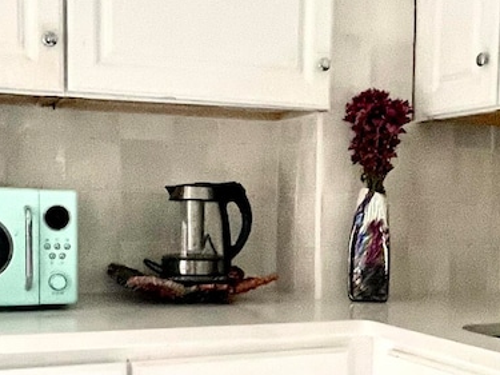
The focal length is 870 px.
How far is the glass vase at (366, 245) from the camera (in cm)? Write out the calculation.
Edge pixels: (369, 189), (369, 303)
Actual size ≈ 25.2 cm
Apparent size = 303 − 189 = 114 px
Distance = focal length × actual size / apparent size = 870 × 25.2 / 114 = 192.3 cm
